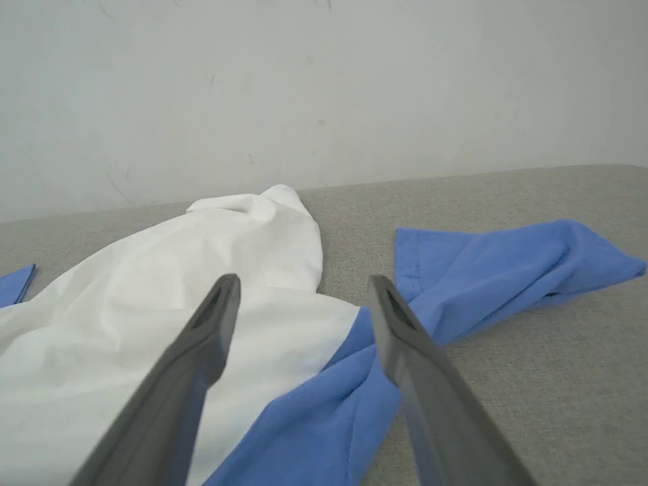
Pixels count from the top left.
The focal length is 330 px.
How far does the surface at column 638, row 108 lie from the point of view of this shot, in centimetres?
Depth: 52.7 centimetres.

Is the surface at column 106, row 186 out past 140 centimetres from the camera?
nope

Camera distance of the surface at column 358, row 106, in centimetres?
Its depth is about 53.4 centimetres.

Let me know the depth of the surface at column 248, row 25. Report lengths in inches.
Close to 18.7 inches.

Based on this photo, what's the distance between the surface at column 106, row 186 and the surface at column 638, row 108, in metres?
0.893 metres

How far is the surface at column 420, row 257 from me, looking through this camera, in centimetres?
Close to 29.2 centimetres.

